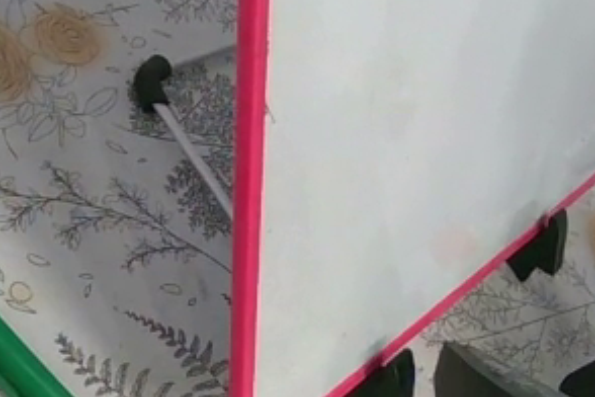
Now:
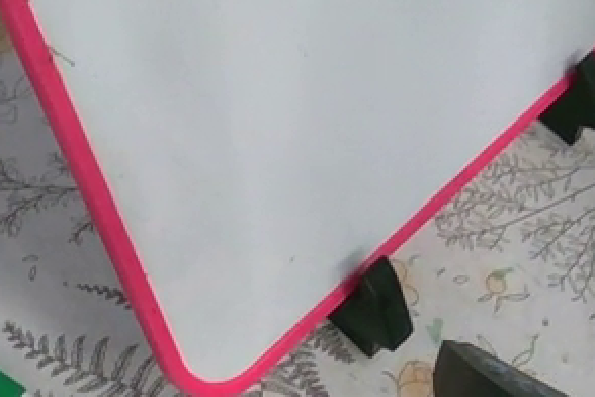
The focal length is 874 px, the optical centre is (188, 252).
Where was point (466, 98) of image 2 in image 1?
[480, 224]
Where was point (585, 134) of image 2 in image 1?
[534, 275]
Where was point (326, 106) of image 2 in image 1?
[404, 207]
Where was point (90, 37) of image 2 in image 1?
[291, 102]
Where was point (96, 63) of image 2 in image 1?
[287, 126]
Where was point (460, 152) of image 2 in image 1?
[463, 270]
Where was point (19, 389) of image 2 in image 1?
out of view
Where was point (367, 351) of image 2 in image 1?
out of view
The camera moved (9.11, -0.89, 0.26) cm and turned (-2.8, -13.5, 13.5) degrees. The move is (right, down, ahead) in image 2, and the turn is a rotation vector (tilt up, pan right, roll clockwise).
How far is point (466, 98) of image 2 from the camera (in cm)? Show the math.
Match in image 1: (480, 224)
Lens distortion: small
Without the rotation = (480, 224) rotated by (2.8, 13.5, -13.5) degrees = (711, 74)
Parallax in x = 711 - 466 = 245 px
Pixels from centre = 711 - 188 = 523 px
Depth = (focal length * move right - pixels from centre * move ahead) / parallax = (874 * 9.11 - 523 * 0.26) / 245 = (7962.14 - 135.98) / 245 = 7826.16 / 245 = 31.9 cm
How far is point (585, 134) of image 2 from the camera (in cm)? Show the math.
Match in image 1: (534, 275)
Lens distortion: small
Without the rotation = (534, 275) rotated by (2.8, 13.5, -13.5) degrees = (791, 113)
Parallax in x = 791 - 585 = 206 px
Pixels from centre = 791 - 188 = 603 px
Depth = (focal length * move right - pixels from centre * move ahead) / parallax = (874 * 9.11 - 603 * 0.26) / 206 = (7962.14 - 156.78) / 206 = 7805.36 / 206 = 37.9 cm
